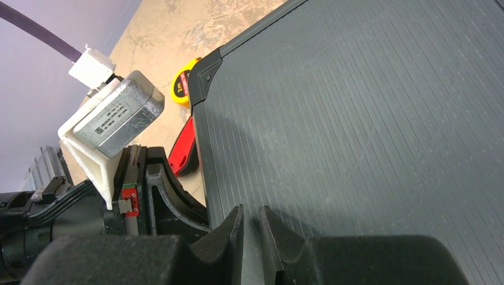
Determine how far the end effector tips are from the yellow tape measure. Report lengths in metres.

0.26 metres

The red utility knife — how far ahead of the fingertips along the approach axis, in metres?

0.14 metres

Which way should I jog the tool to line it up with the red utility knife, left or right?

left

